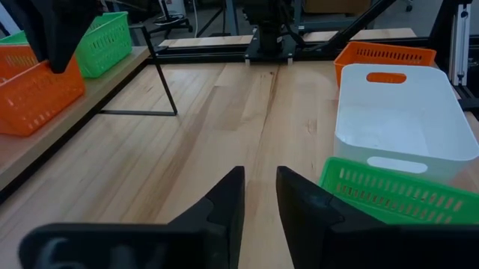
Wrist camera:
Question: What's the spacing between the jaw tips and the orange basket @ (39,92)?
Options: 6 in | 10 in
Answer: 10 in

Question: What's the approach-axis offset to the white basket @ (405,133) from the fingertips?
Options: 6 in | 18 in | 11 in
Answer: 11 in

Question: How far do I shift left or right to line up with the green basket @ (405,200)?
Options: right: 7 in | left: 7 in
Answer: right: 7 in

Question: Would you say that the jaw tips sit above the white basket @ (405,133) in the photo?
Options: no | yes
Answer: no

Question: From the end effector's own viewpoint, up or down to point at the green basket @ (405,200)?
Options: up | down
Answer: down

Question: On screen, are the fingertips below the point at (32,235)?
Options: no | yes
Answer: no

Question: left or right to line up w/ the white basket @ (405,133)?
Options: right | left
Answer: right

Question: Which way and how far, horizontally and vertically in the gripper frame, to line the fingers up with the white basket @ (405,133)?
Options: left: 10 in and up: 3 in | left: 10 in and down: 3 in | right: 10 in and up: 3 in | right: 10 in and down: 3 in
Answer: right: 10 in and down: 3 in

